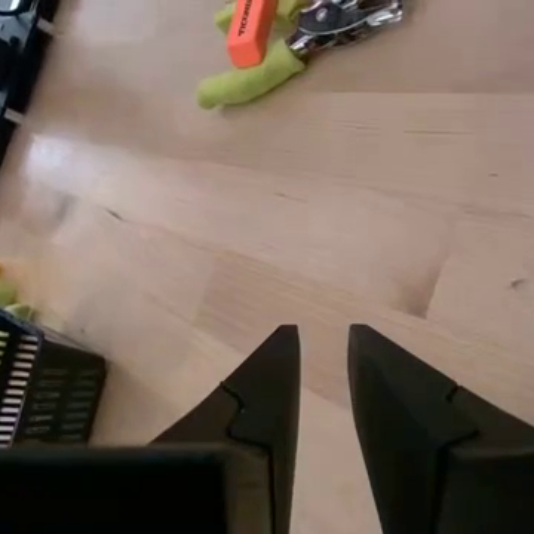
1. State the gripper-frame displacement from the fingertips to the pliers. Give it in centimeters. Answer in a sentence.
It's 1.3 centimetres right, 8.4 centimetres up and 17.6 centimetres forward.
2. Which side would I find the black basket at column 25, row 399 on relative to my fingers, left or right? Tell me briefly.
Left for the black basket.
3. As the gripper's camera sees it, which way, up or down, to aim at the black basket? Tell me briefly.
In the picture, down.
4. i need the depth for the black basket
Give it in centimeters. Answer in a sentence.
The camera is 26.8 centimetres from the black basket.
